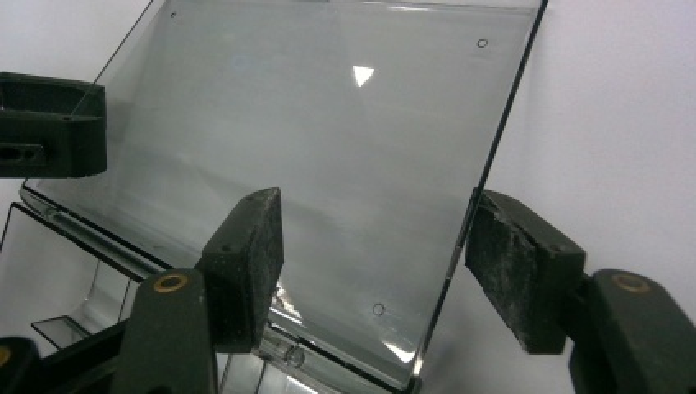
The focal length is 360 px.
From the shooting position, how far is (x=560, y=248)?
6.5cm

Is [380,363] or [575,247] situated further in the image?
[380,363]

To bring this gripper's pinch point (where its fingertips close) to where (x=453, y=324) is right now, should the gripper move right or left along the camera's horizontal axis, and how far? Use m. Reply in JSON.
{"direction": "right", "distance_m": 0.026}

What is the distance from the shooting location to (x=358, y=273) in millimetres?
132

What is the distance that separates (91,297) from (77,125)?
113 millimetres

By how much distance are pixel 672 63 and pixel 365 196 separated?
0.323ft

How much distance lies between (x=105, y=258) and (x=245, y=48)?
10.7 cm

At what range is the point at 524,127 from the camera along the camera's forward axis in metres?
0.114

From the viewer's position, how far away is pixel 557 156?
0.358 ft

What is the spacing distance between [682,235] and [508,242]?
2.35 inches

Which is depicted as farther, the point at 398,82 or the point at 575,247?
the point at 398,82

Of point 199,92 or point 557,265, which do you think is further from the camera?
point 199,92

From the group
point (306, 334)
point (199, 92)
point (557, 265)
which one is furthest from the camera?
point (199, 92)

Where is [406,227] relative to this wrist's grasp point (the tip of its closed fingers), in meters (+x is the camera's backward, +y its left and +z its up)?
(-0.014, -0.012, -0.004)

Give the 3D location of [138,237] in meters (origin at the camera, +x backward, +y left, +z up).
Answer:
(-0.182, 0.107, -0.021)

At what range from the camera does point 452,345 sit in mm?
117

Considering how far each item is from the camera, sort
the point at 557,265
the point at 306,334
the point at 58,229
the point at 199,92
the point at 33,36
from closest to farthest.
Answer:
the point at 557,265 → the point at 306,334 → the point at 58,229 → the point at 199,92 → the point at 33,36

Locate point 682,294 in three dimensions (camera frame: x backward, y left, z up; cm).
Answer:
(-9.4, -8.9, -2.6)

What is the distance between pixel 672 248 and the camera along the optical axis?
9.6 cm

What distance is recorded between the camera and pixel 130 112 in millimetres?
195

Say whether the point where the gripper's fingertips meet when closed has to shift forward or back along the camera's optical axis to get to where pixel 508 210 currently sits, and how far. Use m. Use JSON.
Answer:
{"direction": "back", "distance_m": 0.034}

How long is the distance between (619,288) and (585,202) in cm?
5.2

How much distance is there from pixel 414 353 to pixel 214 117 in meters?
0.134

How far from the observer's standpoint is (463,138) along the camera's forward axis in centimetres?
12.1

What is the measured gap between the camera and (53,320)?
0.180m

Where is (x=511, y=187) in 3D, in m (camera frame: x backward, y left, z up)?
(-0.114, -0.052, 0.003)

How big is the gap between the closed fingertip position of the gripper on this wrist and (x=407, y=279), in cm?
2.9
